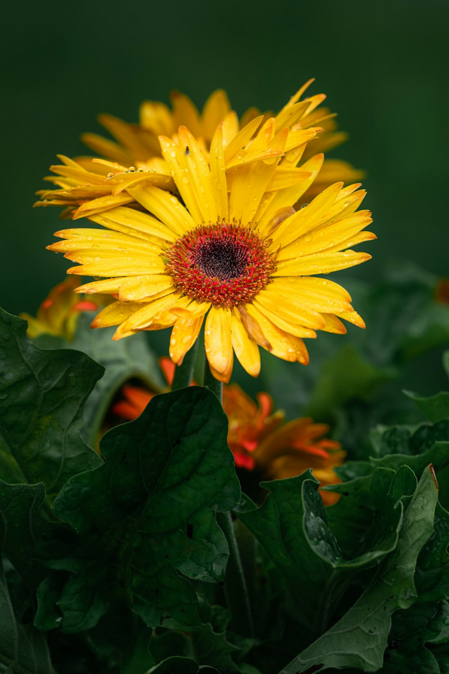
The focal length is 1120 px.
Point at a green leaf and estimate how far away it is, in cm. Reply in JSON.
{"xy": [151, 514], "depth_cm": 31.5}
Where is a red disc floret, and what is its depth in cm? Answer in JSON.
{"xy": [221, 264], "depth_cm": 34.0}
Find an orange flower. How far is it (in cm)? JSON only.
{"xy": [261, 436], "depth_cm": 37.8}
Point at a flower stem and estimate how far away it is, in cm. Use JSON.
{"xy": [235, 560], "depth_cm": 32.2}
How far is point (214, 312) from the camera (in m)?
0.31
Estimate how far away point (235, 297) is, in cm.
31.7
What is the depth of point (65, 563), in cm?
31.5
